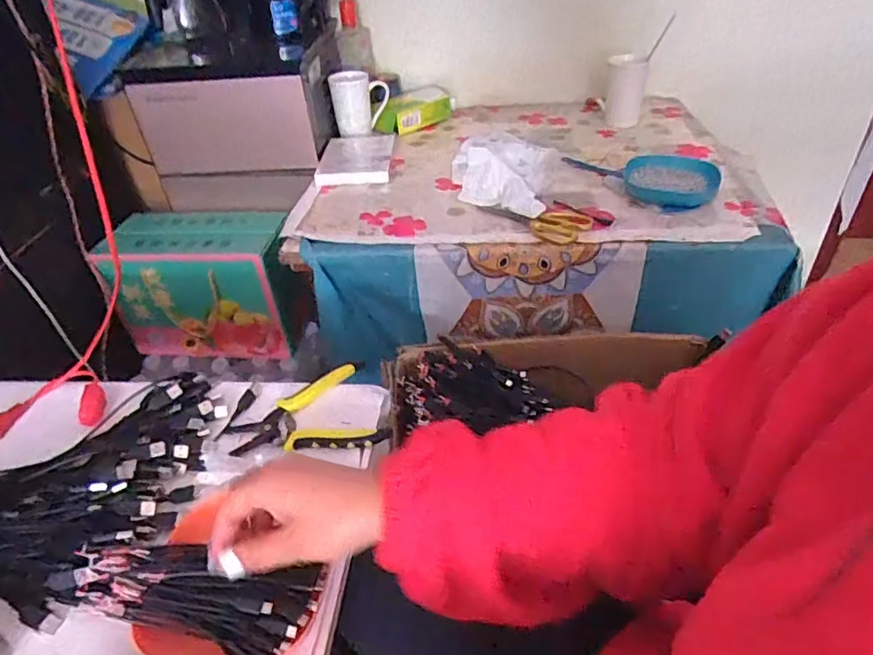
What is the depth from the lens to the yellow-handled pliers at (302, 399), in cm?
56.9
